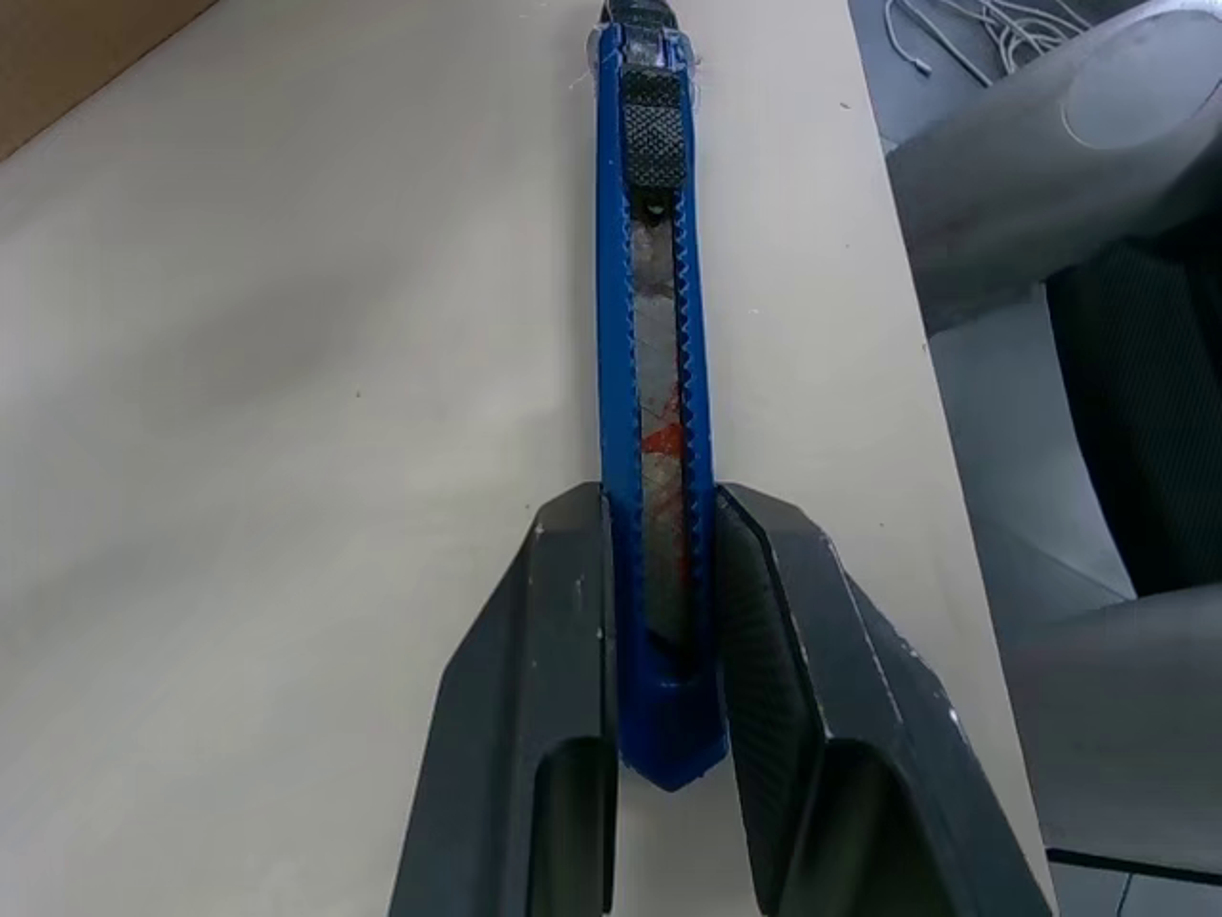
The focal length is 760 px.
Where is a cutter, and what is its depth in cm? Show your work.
Location: (650, 383)
Edge pixels: (599, 397), (707, 391)
Apparent size = √((707 - 599)² + (397 - 391)²) = 108 px
Real size ≈ 1.5 cm
Distance = focal length × real size / apparent size = 760 × 1.5 / 108 = 10.6 cm
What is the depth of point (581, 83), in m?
0.13
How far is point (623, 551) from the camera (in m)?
0.09
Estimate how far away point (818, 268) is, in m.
0.12
